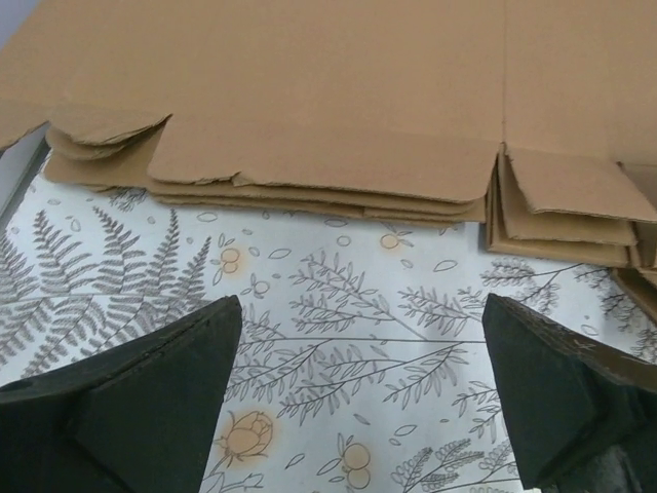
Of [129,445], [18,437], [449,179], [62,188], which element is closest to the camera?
[18,437]

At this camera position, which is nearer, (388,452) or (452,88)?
(388,452)

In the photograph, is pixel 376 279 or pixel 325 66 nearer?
pixel 376 279

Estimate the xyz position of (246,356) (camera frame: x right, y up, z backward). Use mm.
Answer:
(-35, -48, -196)

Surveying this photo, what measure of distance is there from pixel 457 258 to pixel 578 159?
7.4cm

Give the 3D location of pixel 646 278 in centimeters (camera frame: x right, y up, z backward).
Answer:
(13.2, -1.3, -17.1)

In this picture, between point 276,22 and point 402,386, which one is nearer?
point 402,386

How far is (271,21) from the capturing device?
266mm

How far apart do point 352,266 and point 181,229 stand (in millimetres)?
90

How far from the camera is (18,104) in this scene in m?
0.255

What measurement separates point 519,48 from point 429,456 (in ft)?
0.715

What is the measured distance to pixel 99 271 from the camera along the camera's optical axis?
0.225 m

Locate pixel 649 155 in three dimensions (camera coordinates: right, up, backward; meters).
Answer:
(0.156, 0.044, -0.201)

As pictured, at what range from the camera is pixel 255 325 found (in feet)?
0.664

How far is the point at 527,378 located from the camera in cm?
10.6

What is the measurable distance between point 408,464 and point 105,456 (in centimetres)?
12.3

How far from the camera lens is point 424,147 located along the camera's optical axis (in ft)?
0.683

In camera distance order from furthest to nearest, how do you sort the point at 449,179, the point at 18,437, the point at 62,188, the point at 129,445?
the point at 62,188, the point at 449,179, the point at 129,445, the point at 18,437

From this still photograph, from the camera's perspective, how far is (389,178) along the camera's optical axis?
0.198 m

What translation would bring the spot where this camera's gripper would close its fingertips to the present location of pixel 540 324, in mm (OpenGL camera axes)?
(43, 1, 41)

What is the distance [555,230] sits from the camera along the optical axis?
0.185 metres

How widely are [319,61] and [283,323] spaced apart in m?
0.147

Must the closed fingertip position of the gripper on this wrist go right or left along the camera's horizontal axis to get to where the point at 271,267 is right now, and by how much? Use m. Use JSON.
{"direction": "left", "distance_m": 0.037}

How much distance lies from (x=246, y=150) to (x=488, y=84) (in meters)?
0.131

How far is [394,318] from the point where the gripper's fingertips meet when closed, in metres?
0.052

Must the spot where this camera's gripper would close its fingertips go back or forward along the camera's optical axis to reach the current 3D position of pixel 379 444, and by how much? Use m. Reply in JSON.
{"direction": "forward", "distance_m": 0.024}

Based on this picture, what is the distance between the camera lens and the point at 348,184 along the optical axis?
197 mm
